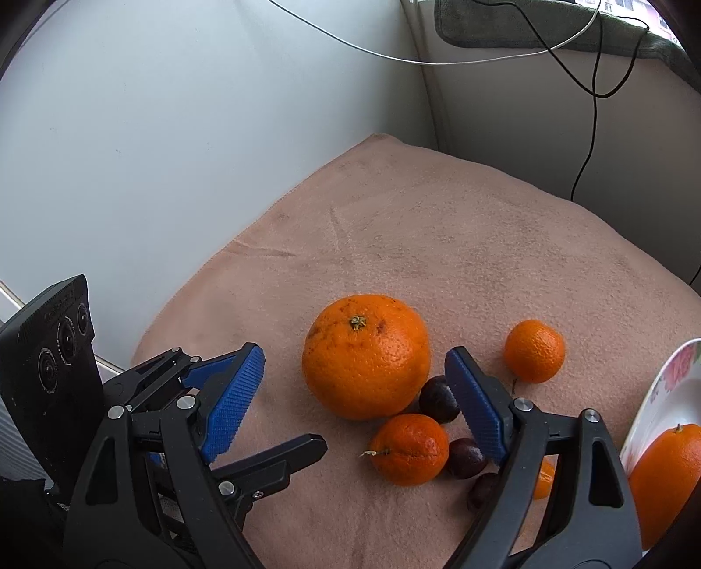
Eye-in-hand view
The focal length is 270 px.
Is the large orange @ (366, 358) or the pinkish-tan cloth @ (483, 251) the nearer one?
The large orange is in front.
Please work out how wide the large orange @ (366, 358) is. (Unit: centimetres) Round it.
Probably around 7 cm.
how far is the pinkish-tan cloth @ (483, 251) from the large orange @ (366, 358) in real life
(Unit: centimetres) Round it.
It's about 13 cm.
